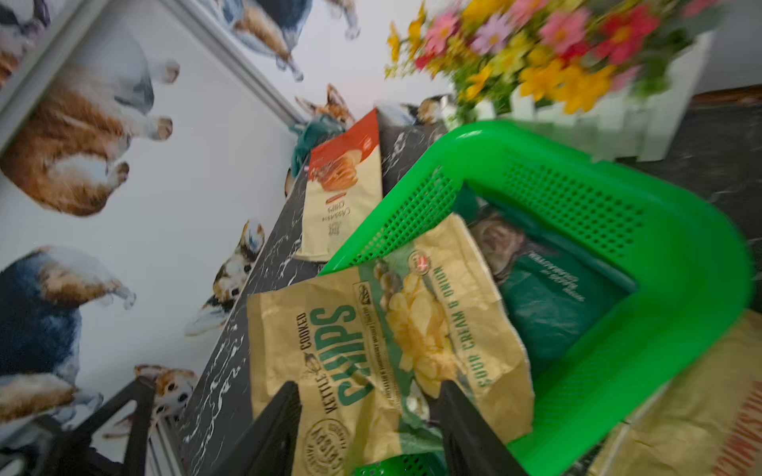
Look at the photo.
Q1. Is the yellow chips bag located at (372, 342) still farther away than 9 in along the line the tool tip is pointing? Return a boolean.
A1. False

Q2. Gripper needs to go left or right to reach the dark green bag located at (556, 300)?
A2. right

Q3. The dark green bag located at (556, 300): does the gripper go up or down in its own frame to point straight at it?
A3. down

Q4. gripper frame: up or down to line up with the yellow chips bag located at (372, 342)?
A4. down

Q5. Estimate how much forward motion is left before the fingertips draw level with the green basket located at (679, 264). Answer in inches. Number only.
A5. 4.0

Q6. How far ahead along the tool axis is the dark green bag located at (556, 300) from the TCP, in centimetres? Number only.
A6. 15.1

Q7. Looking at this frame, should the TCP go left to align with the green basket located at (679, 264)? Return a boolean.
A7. False

